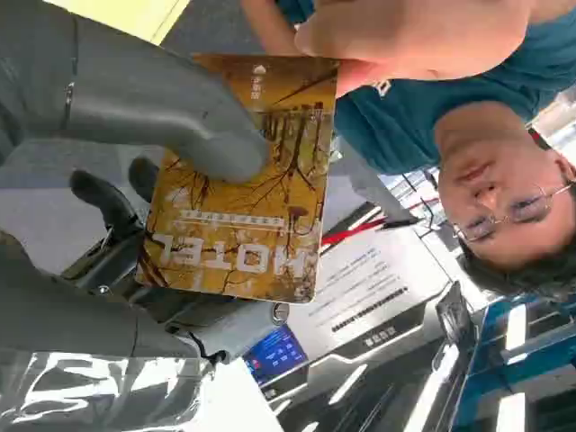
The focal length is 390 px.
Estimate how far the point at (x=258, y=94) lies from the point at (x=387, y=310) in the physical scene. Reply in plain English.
Measured point to point, the point at (x=387, y=310) and the point at (x=258, y=94) are 6.58m apart.
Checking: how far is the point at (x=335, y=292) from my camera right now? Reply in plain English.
The camera sees the point at (x=335, y=292) at a depth of 6.69m.
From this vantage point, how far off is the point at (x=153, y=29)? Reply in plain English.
From the viewpoint of this photo, the point at (x=153, y=29) is 0.50m away.
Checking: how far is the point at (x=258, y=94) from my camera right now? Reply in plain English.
Relative to the camera, the point at (x=258, y=94) sits at a depth of 0.12m.
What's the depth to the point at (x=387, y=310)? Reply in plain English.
In this image, the depth of the point at (x=387, y=310) is roughly 6.32m.
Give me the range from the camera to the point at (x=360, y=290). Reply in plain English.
As far as I can tell, the point at (x=360, y=290) is 6.53m from the camera.
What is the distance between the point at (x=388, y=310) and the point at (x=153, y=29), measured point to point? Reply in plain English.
Measured point to point, the point at (x=388, y=310) and the point at (x=153, y=29) are 6.32m apart.
